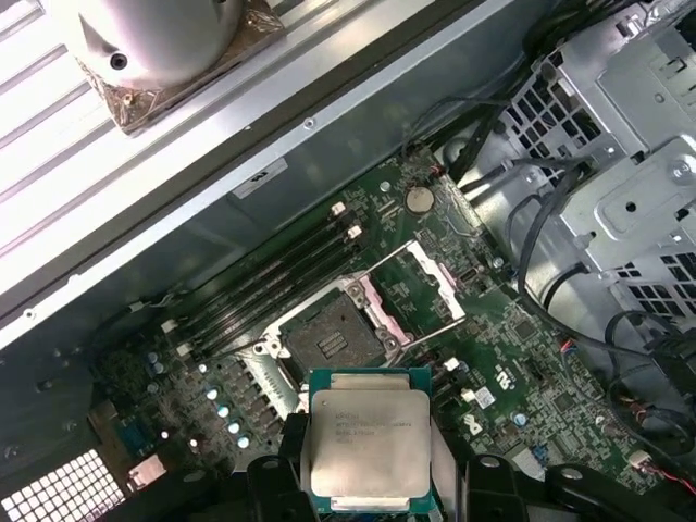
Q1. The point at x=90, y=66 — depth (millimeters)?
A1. 334 millimeters

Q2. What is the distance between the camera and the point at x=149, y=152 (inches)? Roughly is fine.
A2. 14 inches

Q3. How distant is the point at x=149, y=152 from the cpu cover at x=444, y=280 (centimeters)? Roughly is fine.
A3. 26 centimeters

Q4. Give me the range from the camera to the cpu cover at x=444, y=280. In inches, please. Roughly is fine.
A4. 12 inches

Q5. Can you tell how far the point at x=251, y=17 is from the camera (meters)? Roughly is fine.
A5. 0.35 meters

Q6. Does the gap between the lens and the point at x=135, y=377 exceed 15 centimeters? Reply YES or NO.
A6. YES

